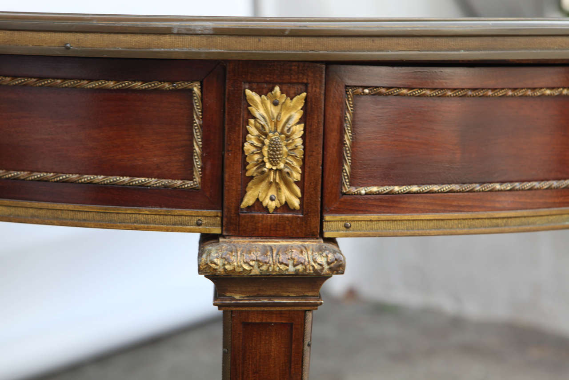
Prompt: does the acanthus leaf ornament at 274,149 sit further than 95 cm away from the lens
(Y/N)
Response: N

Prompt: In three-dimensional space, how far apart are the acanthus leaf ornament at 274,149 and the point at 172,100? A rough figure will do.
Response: 8 cm

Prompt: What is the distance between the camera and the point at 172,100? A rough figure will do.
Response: 63 cm

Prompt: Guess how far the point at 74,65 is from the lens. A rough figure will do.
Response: 63 cm

